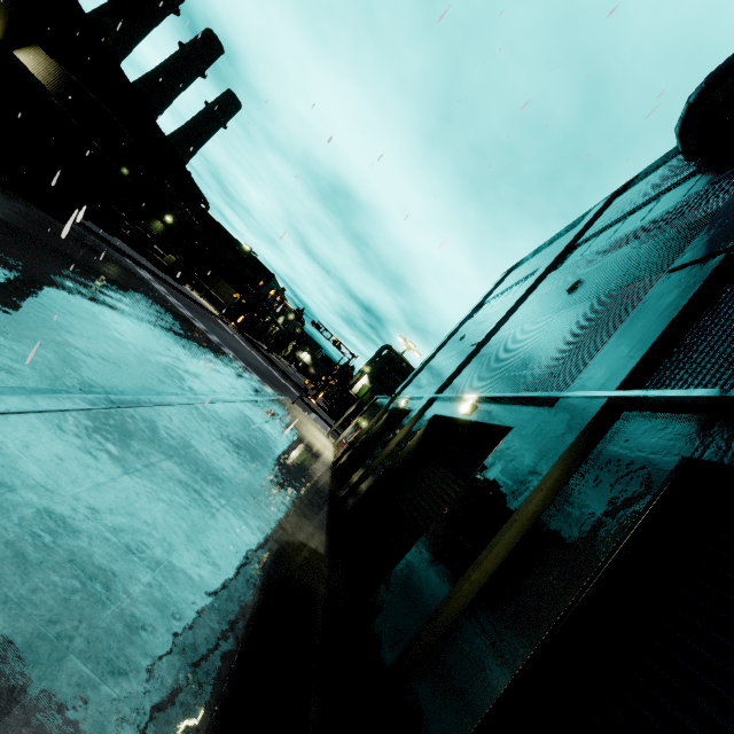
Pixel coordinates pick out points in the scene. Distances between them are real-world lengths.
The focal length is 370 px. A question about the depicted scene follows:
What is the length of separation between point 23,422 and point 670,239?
34.3 ft

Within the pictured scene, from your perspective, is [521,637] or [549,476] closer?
[521,637]

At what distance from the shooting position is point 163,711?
2908 millimetres

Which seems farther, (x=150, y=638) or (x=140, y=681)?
(x=150, y=638)

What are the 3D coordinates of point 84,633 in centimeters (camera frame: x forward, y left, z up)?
(293, 226, -213)

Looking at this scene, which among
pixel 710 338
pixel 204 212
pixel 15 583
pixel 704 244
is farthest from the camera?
pixel 204 212

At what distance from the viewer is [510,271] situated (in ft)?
69.6

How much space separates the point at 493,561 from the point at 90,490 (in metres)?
4.65

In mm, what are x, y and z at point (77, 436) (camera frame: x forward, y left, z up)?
(4926, 3887, -931)

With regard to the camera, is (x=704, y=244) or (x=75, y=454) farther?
(x=704, y=244)

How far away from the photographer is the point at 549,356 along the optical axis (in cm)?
723

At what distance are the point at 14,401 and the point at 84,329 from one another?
5455 mm

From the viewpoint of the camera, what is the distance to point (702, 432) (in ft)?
10.5

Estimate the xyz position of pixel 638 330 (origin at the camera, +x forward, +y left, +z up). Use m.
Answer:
(4.85, -3.59, 0.48)

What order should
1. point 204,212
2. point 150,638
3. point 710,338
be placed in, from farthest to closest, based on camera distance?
point 204,212 → point 710,338 → point 150,638

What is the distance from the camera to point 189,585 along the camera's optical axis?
168 inches

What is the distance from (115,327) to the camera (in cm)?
1113

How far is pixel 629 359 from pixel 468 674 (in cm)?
387

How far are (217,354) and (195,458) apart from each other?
1624cm

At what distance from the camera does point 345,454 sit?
19.6 meters

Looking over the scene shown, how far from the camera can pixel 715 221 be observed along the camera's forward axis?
5.42m

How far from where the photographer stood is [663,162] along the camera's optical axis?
11352mm

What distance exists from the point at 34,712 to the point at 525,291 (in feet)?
45.3
